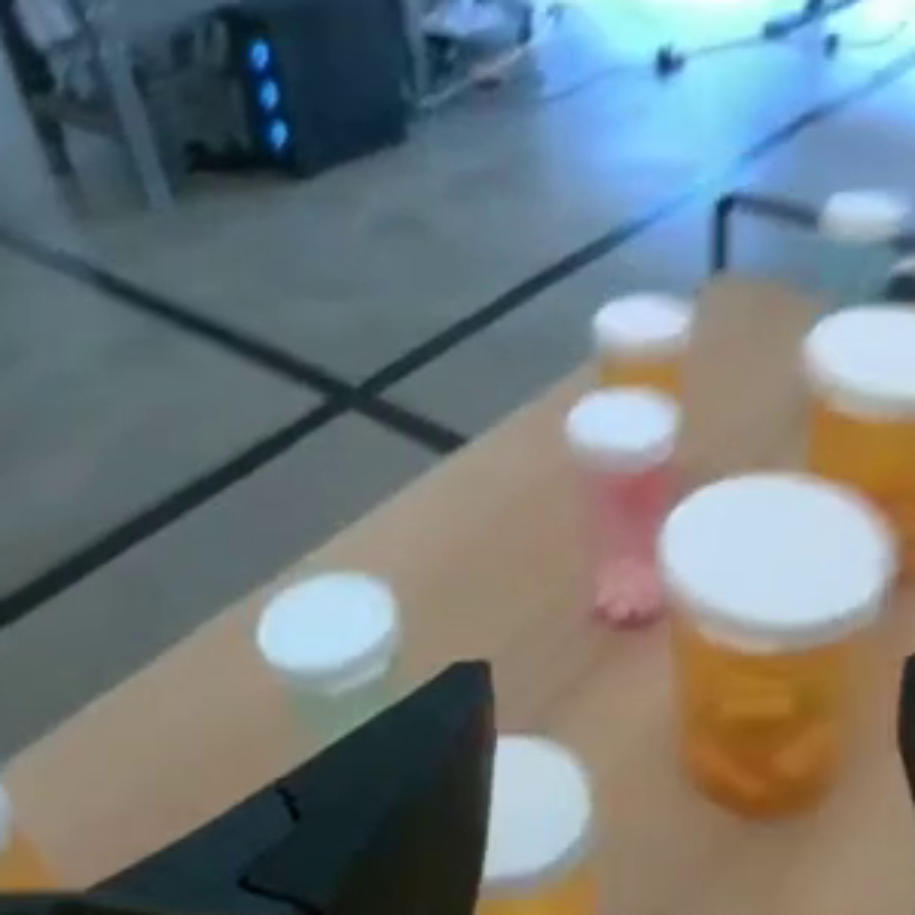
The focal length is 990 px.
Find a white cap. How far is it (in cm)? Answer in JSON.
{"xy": [773, 547], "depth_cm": 19.5}
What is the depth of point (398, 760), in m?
0.08
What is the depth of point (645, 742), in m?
0.24
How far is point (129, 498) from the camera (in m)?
2.01
